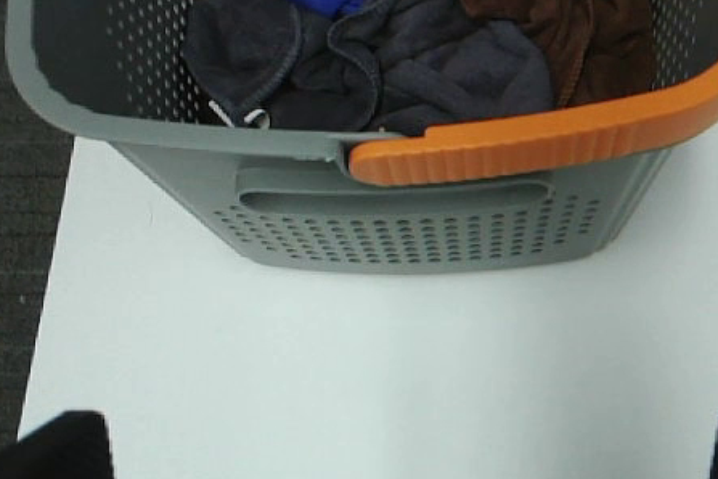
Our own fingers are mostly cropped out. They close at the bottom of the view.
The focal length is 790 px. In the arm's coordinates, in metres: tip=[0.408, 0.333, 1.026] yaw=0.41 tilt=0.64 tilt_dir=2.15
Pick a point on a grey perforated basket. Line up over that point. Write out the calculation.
Grey perforated basket: pixel (95, 29)
Going straight down, the gripper lands at: (467, 471)
Error right in the image: about -0.146 m
Error up in the image: about 0.173 m
Image right, in the arm's axes = (cos(yaw), sin(yaw)) = (cos(0.41), sin(0.41)) = (0.917, 0.399)
Image up, in the arm's axes = (-sin(yaw), cos(yaw)) = (-0.399, 0.917)
Move = error right * image right + error up * image up = -0.146 * (0.917, 0.399) + 0.173 * (-0.399, 0.917) = (-0.203, 0.100) m
Target = tip + move = (0.408, 0.333) + (-0.203, 0.100) = (0.205, 0.433) m
Length of the move = sqrt((-0.203)^2 + 0.100^2) = 0.226 m
Already lined up (within 0.02 m)? 0.226 >= 0.02, so no
